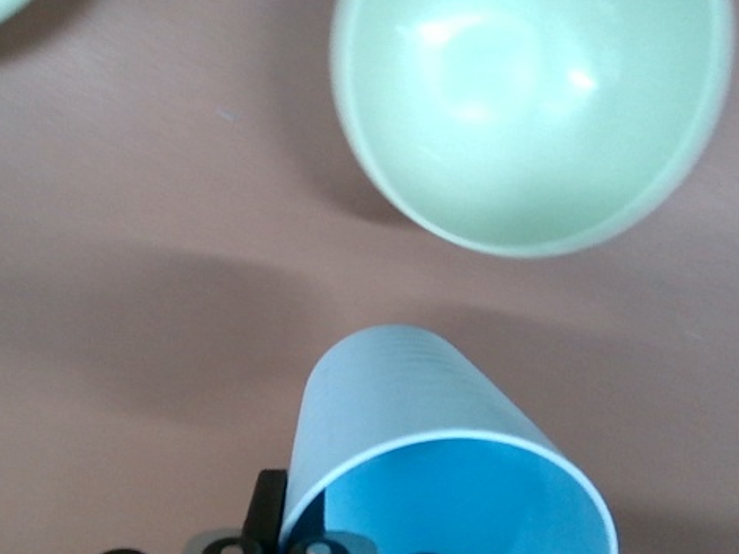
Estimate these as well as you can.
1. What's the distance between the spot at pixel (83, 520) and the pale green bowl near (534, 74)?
approximately 297 mm
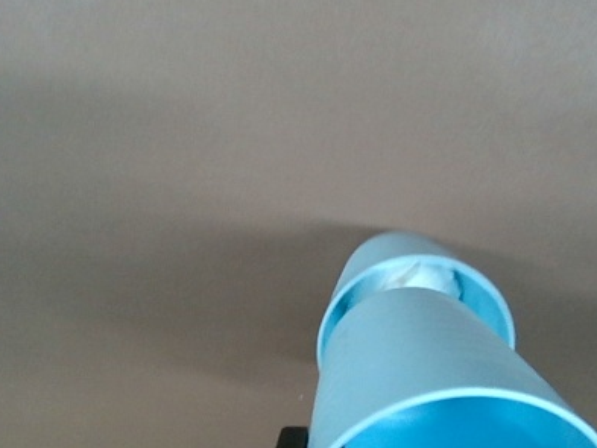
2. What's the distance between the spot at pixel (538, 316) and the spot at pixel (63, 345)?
approximately 254 mm
